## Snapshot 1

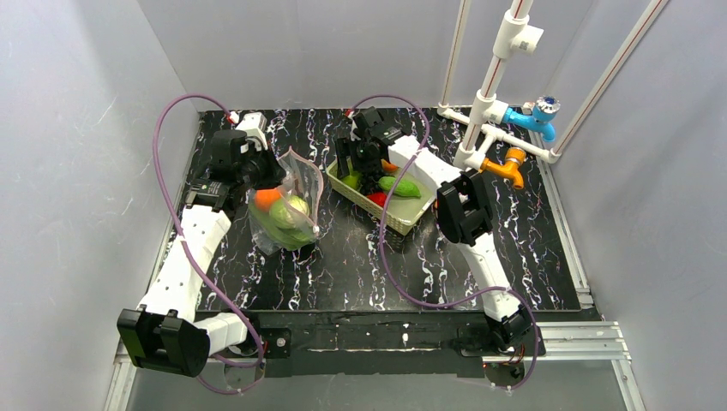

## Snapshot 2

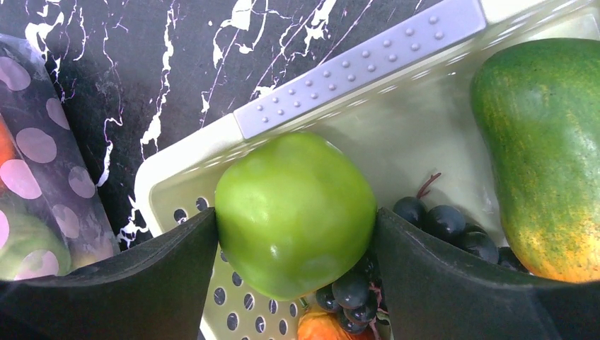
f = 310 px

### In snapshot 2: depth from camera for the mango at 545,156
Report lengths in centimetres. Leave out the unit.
10.4

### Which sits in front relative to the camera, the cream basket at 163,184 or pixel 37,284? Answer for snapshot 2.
pixel 37,284

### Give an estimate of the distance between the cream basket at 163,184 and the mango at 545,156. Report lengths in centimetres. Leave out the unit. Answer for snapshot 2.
14.6

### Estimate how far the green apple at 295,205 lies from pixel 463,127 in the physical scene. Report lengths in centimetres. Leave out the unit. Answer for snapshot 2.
9.8

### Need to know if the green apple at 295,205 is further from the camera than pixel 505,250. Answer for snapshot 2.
nope

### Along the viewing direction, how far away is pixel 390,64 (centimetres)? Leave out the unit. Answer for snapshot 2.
8.6

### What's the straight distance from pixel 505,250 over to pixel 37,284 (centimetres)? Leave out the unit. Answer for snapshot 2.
16.9

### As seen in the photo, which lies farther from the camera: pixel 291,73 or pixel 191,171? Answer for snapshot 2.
pixel 291,73

